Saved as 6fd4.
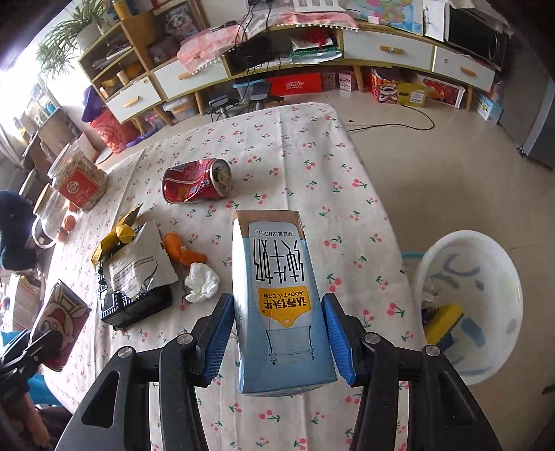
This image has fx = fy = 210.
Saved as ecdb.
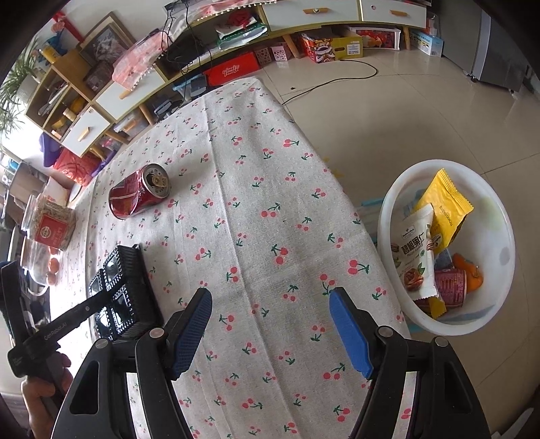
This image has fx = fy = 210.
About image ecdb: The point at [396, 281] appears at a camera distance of 15.6 cm.
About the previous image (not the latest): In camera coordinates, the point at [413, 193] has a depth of 56.8 cm.
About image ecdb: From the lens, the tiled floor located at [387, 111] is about 55.4 cm away.
